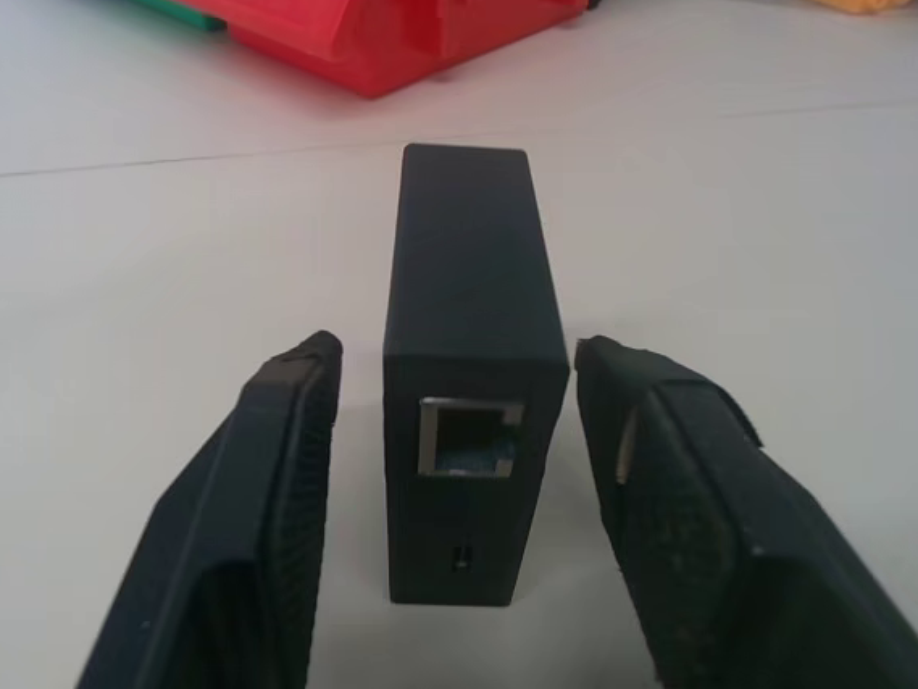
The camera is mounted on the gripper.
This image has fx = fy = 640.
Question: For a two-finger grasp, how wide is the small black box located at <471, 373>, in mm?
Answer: 23

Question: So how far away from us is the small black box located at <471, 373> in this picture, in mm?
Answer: 79

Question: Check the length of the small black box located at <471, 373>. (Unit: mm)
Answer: 80

